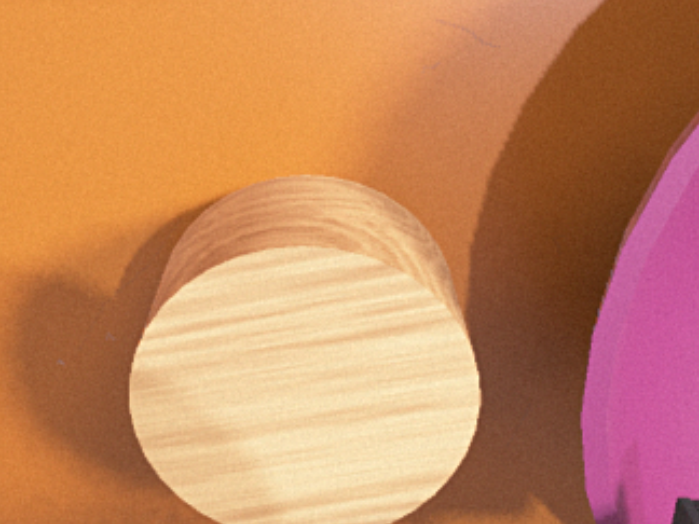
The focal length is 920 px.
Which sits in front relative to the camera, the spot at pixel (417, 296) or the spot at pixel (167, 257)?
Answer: The spot at pixel (417, 296)
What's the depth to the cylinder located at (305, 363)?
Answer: 12.1 centimetres
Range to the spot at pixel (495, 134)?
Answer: 13.5 centimetres
